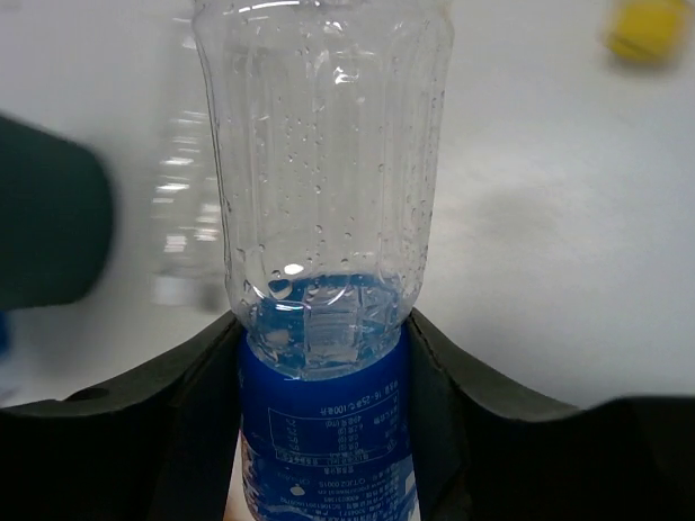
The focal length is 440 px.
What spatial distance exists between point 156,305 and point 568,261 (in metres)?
0.31

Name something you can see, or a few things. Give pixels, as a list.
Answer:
- blue-label bottle [324,160]

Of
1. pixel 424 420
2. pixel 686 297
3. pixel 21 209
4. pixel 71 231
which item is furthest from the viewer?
pixel 71 231

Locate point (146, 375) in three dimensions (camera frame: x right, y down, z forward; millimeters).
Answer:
(-40, 23, 86)

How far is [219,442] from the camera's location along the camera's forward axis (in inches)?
4.29

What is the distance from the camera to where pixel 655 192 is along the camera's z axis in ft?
0.71

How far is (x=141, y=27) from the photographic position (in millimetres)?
393

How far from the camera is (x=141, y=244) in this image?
37.7cm

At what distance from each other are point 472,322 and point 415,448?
0.474 feet

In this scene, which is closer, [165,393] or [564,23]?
[165,393]

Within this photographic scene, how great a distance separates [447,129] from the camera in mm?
267

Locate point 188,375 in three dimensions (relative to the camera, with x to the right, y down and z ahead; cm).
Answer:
(-3.2, 2.3, 8.9)

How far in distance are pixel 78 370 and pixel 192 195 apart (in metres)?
0.21

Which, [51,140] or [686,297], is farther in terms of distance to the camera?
[51,140]

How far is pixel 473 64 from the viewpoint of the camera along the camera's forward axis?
262 mm

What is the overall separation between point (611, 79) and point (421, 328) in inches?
7.73

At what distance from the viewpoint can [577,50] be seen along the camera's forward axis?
237 millimetres

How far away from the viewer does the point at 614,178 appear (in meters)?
0.23
